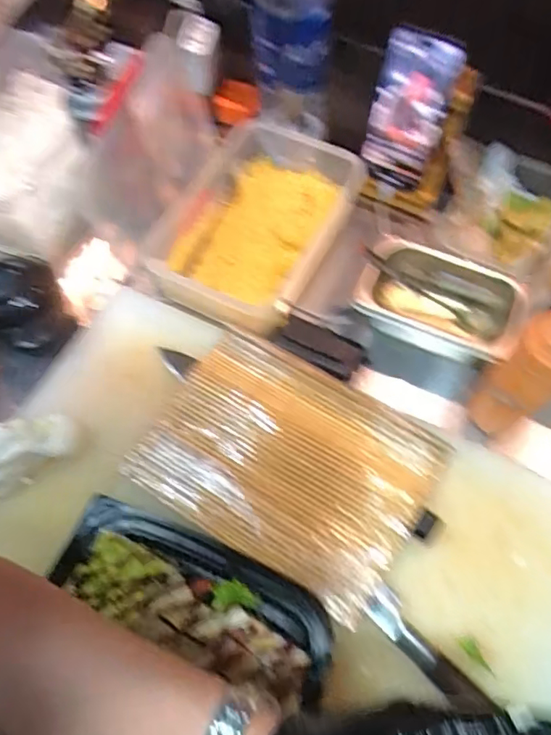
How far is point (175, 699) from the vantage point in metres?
0.284

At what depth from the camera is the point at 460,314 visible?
0.578m

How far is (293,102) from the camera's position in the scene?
706 mm

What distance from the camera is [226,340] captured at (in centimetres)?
58.2

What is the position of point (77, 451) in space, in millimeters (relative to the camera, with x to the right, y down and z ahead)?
(-197, 85, 535)

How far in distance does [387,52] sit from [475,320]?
287mm

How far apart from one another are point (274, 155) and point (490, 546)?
52.3 centimetres

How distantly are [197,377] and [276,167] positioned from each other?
31.2 centimetres

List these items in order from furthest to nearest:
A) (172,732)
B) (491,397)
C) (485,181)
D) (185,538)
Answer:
(485,181), (491,397), (185,538), (172,732)

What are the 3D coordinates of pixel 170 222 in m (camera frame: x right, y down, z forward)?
(-0.123, -0.169, 0.639)

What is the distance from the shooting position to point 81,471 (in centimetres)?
53.1

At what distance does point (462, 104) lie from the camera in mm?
582

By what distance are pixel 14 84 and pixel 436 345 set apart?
59.5 centimetres

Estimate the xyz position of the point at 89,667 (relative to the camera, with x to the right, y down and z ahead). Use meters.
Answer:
(-0.103, 0.166, 0.289)

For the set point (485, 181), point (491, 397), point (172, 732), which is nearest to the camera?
point (172, 732)

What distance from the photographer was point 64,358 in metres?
0.611

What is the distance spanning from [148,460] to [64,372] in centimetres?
14.9

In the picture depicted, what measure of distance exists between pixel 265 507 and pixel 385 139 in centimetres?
43.4

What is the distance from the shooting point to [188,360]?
57.8cm

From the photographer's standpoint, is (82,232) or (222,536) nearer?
(222,536)

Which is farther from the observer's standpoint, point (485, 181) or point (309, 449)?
point (485, 181)

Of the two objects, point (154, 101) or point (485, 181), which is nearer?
point (485, 181)

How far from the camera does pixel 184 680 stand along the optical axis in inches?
11.42
